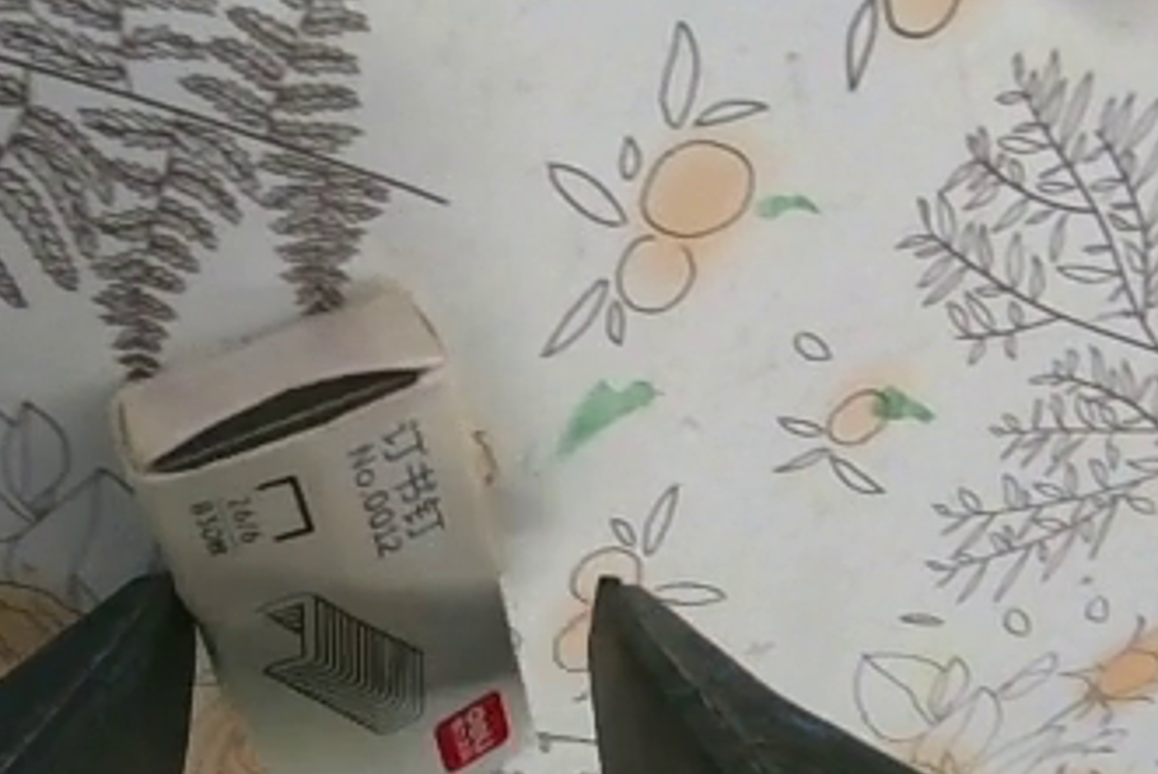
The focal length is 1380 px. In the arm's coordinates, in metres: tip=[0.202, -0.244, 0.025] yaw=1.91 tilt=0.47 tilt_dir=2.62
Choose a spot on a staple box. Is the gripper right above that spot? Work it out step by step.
Staple box: pixel (320, 555)
Going straight down, the gripper lands at: (386, 609)
Gap right in the image ~ -0.009 m
Gap up in the image ~ 0.014 m
Image right, in the arm's axes = (cos(yaw), sin(yaw)) = (cos(1.91), sin(1.91)) = (-0.333, 0.943)
Image up, in the arm's axes = (-sin(yaw), cos(yaw)) = (-0.943, -0.333)
Move = gap right * image right + gap up * image up = -0.009 * (-0.333, 0.943) + 0.014 * (-0.943, -0.333) = (-0.010, -0.013) m
New position = tip + move = (0.202, -0.244) + (-0.010, -0.013) = (0.192, -0.257) m
Distance to move = sqrt((-0.010)**2 + (-0.013)**2) = 0.016 m
Lined up (within 0.02 m)? 0.016 < 0.02, so yes
